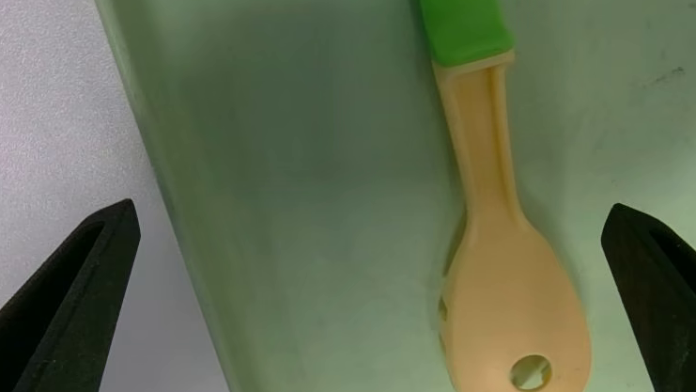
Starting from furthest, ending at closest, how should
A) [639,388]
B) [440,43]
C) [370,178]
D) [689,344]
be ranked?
[639,388] → [370,178] → [440,43] → [689,344]

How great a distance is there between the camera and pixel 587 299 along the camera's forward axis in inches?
6.30

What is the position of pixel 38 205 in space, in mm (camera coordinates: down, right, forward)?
(2, -70, 134)

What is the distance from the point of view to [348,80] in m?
0.131

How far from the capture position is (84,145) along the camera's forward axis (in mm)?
130

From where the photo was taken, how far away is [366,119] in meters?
0.134

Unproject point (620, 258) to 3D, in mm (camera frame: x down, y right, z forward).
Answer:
(12, 50, 114)

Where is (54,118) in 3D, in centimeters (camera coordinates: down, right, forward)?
(-1.6, -6.2, 12.8)

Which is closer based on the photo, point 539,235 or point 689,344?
point 689,344

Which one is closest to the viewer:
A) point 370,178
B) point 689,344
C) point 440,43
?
point 689,344

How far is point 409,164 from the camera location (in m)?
0.140

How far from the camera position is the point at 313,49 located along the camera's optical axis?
0.128 meters

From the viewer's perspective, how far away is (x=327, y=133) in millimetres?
135

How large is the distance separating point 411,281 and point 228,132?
2.28 inches

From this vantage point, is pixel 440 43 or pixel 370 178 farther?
pixel 370 178

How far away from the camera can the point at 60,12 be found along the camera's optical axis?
0.395 feet

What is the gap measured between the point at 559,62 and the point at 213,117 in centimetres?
7.4

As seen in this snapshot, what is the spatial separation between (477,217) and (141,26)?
80 millimetres

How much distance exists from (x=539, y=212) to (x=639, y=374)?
0.064 m

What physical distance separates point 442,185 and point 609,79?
0.137 ft

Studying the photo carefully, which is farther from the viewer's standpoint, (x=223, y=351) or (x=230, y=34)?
(x=223, y=351)

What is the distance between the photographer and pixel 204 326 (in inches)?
5.97

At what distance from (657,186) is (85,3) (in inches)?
5.25
